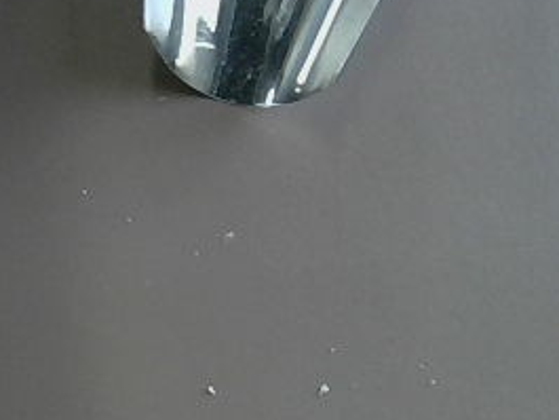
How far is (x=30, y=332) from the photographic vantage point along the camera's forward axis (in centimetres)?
33.7

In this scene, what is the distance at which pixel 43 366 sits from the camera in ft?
1.106

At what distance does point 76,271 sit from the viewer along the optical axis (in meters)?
0.340

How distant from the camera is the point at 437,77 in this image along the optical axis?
355 millimetres

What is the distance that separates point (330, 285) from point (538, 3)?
123mm

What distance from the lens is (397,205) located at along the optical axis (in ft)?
1.154

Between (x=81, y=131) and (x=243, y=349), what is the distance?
0.096 meters

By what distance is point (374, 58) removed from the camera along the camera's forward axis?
35.4 cm

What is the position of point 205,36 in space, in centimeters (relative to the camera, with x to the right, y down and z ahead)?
(-2.5, -5.9, 33.2)

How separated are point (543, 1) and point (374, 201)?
9.1 centimetres

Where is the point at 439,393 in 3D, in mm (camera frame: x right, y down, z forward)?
(56, 64, 350)

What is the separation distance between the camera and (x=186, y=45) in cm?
33.3

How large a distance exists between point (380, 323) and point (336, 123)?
0.072m

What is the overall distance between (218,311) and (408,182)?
0.264 feet

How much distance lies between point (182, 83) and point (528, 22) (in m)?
0.123

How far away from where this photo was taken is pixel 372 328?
0.349 meters

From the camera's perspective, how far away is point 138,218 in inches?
13.50

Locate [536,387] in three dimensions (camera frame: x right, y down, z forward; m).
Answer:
(0.089, 0.062, 0.353)
